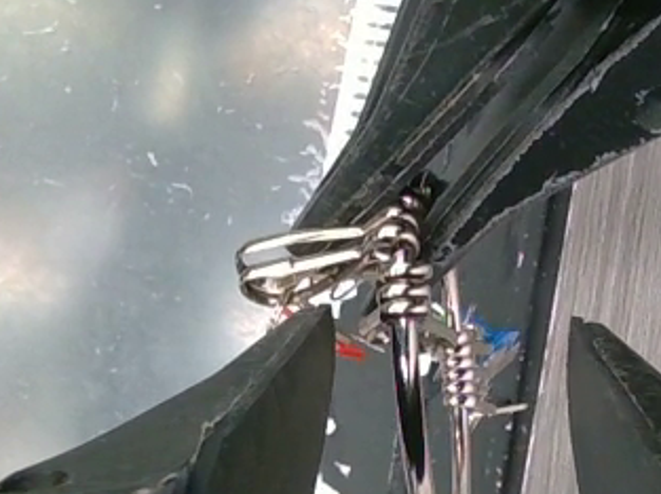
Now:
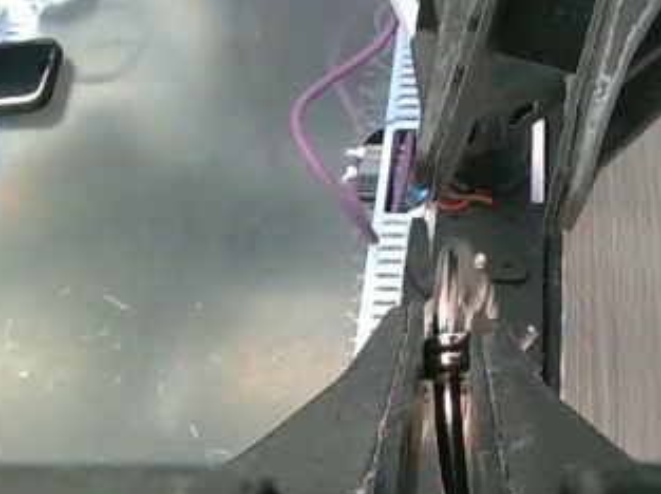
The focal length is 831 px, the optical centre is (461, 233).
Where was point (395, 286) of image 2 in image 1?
[395, 5]
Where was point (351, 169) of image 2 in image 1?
out of view
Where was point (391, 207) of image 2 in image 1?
out of view
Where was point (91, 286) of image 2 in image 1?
out of view
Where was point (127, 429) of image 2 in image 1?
[79, 148]
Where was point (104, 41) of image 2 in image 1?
out of view
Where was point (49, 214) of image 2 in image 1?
out of view
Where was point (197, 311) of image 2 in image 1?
[157, 12]
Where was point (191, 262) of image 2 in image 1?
out of view
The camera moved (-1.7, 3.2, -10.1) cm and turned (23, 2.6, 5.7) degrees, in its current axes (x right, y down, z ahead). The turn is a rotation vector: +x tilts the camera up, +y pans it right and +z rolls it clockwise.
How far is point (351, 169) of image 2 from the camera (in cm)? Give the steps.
Same point in image 1: out of view, so can't triangulate
Estimated depth ≈ 64.2 cm
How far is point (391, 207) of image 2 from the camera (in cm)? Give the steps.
Same point in image 1: out of view, so can't triangulate
Estimated depth ≈ 62.6 cm
